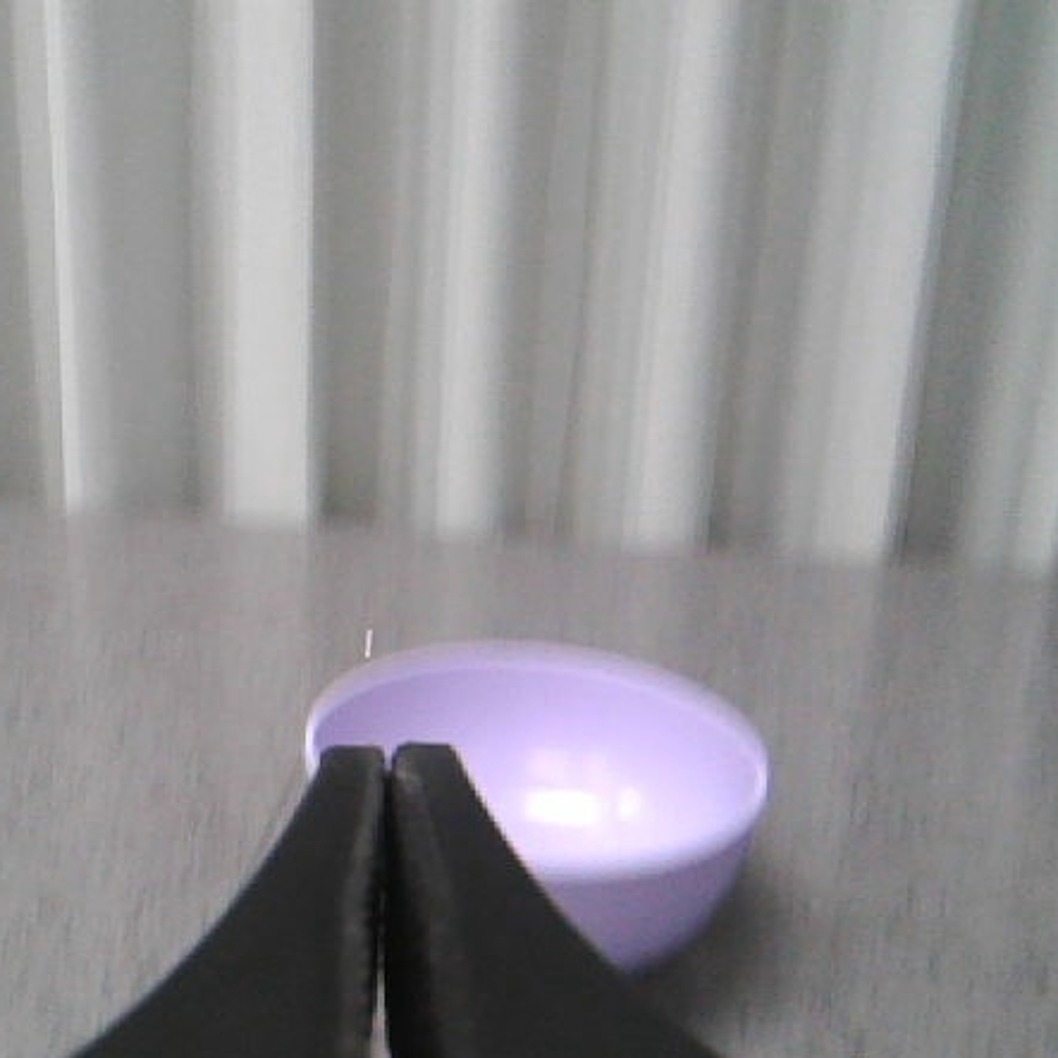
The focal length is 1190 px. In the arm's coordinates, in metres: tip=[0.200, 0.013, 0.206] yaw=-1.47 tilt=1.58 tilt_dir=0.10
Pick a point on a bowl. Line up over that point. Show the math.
Bowl: pixel (622, 777)
Going straight down, the gripper lands: below the picture
Gap right in the picture ≈ 0.082 m
Gap up in the picture ≈ 0.234 m
Picture right, in the arm's axes = (cos(yaw), sin(yaw)) = (cos(-1.47), sin(-1.47)) = (0.101, -0.995)
Picture up, in the arm's axes = (-sin(yaw), cos(yaw)) = (0.995, 0.101)
Move = gap right × picture right + gap up × picture up = 0.082 × (0.101, -0.995) + 0.234 × (0.995, 0.101) = (0.241, -0.058) m
Goal = tip + move = (0.200, 0.013) + (0.241, -0.058) = (0.441, -0.045) m
Length of the move = √(0.241² + (-0.058)²) = 0.248 m
Lined up to begin with (within 0.02 m)? 0.248 ≥ 0.02, so no
